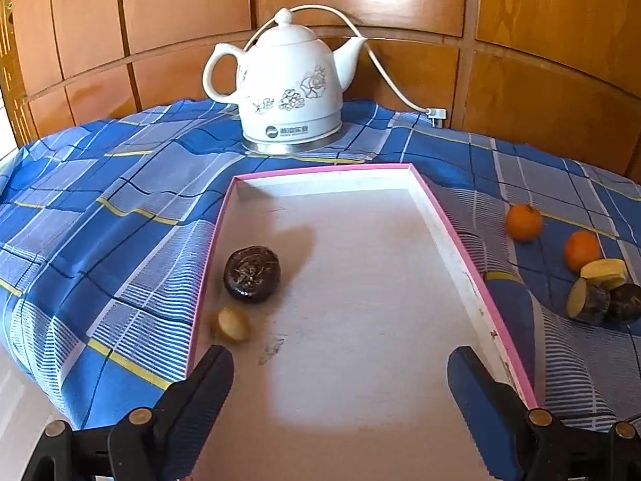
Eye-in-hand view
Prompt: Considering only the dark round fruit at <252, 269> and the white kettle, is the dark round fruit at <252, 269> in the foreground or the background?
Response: the foreground

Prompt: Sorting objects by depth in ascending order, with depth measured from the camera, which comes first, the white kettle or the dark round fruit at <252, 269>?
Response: the dark round fruit

